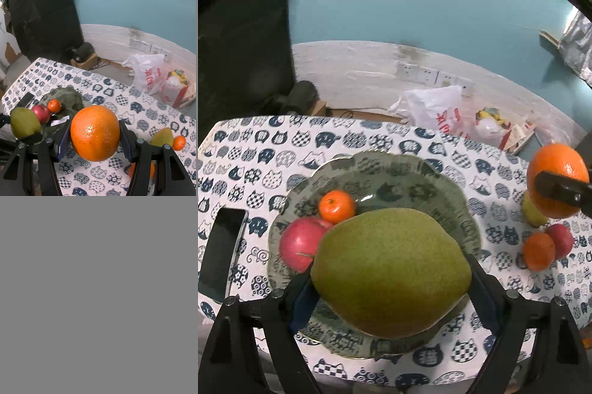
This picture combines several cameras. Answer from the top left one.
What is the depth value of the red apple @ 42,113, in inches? approximately 10.8 in
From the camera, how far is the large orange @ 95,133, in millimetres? approximately 79 mm
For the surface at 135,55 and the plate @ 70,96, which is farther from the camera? the surface at 135,55
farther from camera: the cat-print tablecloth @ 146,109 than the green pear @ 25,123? yes
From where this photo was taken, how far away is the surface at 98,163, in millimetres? approximately 220 mm
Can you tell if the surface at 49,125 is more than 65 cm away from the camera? no
